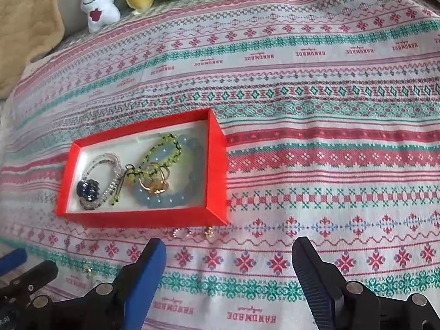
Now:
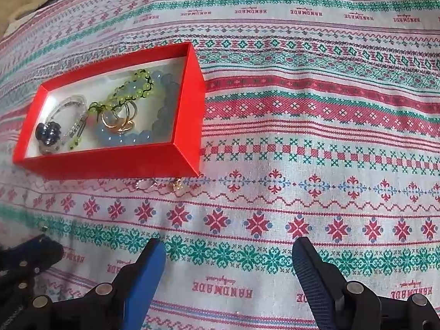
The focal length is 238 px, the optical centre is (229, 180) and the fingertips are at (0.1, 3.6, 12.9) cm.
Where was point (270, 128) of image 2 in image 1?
[285, 180]
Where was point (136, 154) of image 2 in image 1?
[174, 213]
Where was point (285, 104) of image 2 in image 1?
[296, 155]
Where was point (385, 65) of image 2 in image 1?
[387, 99]
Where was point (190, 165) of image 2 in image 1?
[220, 218]
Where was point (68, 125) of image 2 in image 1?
[106, 182]
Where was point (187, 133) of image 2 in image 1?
[215, 192]
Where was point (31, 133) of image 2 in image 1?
[69, 189]
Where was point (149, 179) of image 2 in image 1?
[184, 228]
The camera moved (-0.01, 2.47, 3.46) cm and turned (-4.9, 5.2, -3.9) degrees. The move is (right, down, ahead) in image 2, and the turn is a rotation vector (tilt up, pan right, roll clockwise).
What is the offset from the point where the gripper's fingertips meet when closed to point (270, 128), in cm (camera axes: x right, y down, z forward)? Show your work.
Same point in image 1: (285, 180)
Lens distortion: small
With the camera's turn undone = (285, 180) rotated by (4.9, -5.2, 3.9) degrees = (263, 163)
Parallax in y = 163 - 128 = 35 px
Pixels from centre = 163 - 180 = -17 px
Depth = (focal length * move down - pixels from centre * move ahead) / parallax = (238 * 2.47 - (-17) * 3.46) / 35 = (587.86 - (-58.82)) / 35 = 646.68 / 35 = 18.5 cm
Right of the camera = (x - centre x) * depth / focal length = (270 - 229) * 18.5 / 238 = 3.2 cm
Down from the camera = (y - centre y) * depth / focal length = (128 - 180) * 18.5 / 238 = -4.0 cm
From the fingertips = (right, down, depth) - fingertips = (3.2, -4.0, 18.5) - (0.1, 3.6, 12.9) = (3.1, -7.6, 5.6) cm
Between the fingers? no
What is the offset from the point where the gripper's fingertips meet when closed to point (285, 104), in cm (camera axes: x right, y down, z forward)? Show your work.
Same point in image 1: (296, 155)
Lens distortion: too large to triangulate
Depth by eye ≈ 18.9 cm
Right of the camera ≈ 4.7 cm
Down from the camera ≈ -6.4 cm
From the fingertips = (right, down, depth) - fingertips = (4.7, -6.4, 18.9) - (0.1, 3.6, 12.9) = (4.6, -10.0, 6.0) cm
Between the fingers? no
